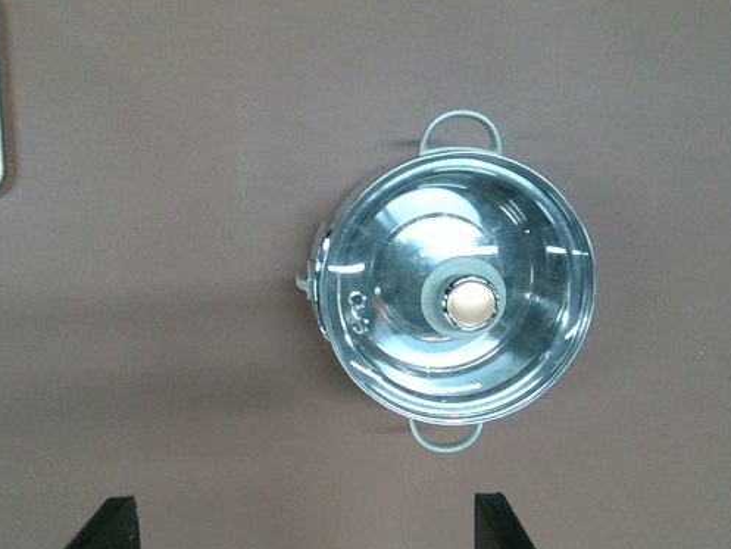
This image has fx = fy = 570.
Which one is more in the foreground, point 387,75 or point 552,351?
Point 552,351
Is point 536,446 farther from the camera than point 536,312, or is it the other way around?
Point 536,446
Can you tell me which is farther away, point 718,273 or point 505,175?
Point 718,273
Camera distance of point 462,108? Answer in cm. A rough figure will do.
61 centimeters
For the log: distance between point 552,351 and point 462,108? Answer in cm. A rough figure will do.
27 centimeters
